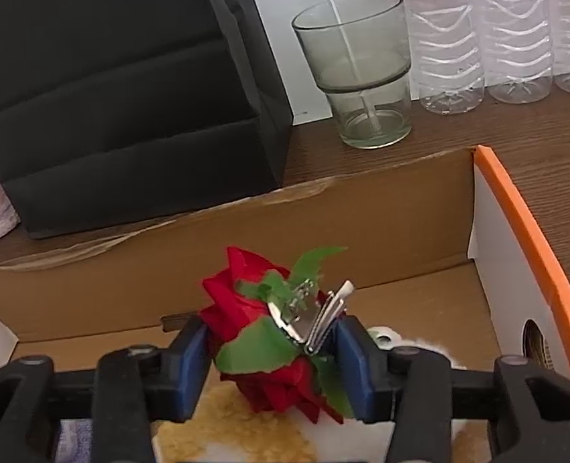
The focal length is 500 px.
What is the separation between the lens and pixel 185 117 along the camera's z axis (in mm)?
349

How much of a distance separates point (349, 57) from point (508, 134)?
0.136m

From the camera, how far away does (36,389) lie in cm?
7.5

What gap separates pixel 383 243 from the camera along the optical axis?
0.245 meters

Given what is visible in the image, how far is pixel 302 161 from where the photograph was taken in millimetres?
408

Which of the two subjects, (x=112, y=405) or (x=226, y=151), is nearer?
(x=112, y=405)

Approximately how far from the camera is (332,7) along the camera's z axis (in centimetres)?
37.8

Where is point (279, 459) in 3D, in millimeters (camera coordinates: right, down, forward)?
(-1, 74, 149)

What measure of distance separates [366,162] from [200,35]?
0.523 ft

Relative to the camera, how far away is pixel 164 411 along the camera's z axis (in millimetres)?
92

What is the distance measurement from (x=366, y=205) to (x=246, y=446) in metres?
0.126

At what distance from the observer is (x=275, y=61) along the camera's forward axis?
16.79 inches

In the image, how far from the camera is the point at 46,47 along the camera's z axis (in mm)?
325

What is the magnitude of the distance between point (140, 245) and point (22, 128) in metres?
0.207

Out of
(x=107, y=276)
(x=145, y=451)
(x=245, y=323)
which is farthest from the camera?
(x=107, y=276)

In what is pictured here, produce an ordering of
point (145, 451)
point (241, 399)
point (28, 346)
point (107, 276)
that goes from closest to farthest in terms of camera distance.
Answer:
point (145, 451) < point (241, 399) < point (107, 276) < point (28, 346)

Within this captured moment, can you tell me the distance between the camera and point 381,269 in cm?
25.6

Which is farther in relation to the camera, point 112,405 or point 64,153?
point 64,153

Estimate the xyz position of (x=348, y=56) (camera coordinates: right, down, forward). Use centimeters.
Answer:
(4.6, -12.4, 33.8)

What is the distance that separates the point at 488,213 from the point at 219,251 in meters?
0.134

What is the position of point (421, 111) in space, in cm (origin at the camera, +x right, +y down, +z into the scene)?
(11.8, -10.3, 41.2)

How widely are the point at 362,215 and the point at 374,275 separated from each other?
1.56 inches

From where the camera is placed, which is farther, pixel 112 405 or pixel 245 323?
pixel 245 323
